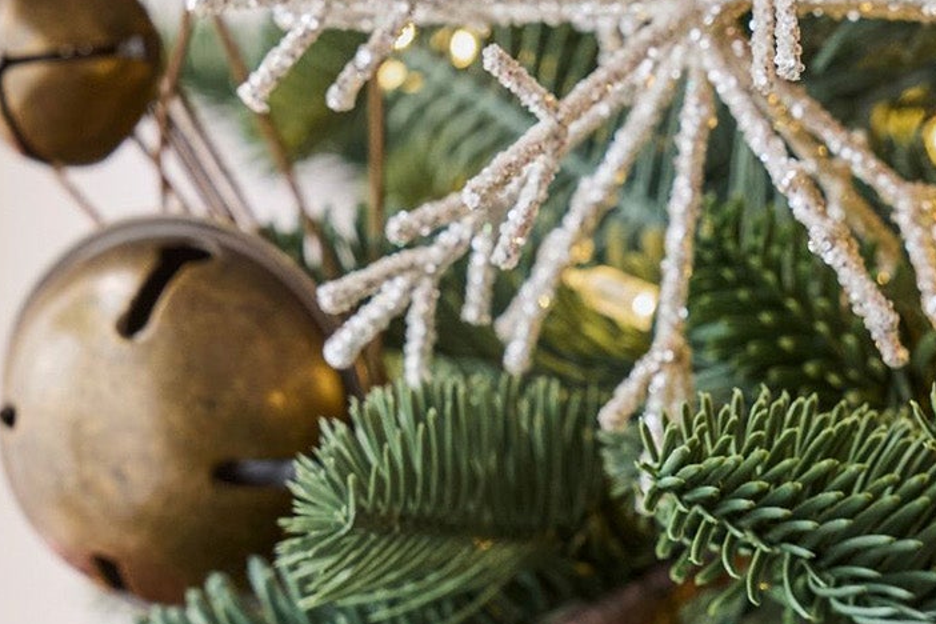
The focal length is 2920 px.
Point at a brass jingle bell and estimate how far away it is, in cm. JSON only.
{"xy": [163, 403], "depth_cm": 52.1}
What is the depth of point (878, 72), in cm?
59.3
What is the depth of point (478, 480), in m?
0.51
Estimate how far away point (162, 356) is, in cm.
52.1
